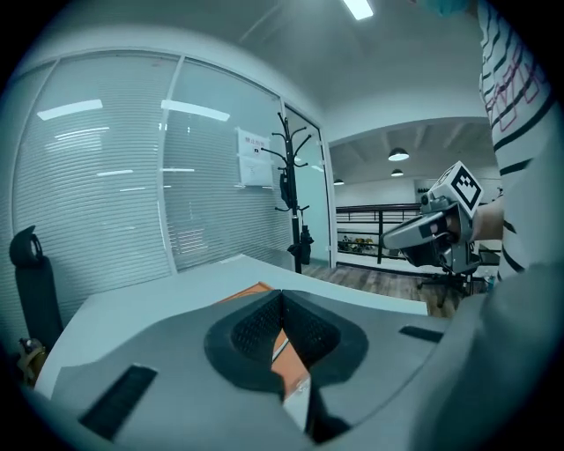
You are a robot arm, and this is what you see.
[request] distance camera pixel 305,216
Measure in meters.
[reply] 2.10
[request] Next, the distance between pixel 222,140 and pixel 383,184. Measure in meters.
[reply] 5.52
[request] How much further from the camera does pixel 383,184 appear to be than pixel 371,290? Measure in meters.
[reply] 2.82
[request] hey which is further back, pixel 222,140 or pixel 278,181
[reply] pixel 278,181
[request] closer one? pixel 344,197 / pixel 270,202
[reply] pixel 270,202
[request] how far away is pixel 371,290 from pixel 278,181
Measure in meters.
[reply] 1.67
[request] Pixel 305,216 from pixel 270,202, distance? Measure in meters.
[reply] 1.04
